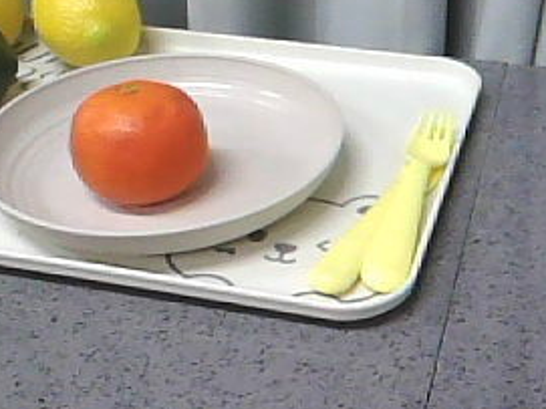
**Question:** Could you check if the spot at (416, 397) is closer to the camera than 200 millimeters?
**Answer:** nope

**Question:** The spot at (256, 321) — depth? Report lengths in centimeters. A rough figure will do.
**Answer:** around 45 centimeters

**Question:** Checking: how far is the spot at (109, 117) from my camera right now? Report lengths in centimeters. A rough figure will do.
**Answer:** around 50 centimeters

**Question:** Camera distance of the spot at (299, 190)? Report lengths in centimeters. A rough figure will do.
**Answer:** around 49 centimeters

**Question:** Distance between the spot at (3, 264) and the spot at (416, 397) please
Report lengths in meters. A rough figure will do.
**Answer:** around 0.22 meters

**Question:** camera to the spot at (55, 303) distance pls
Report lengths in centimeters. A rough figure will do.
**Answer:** around 48 centimeters

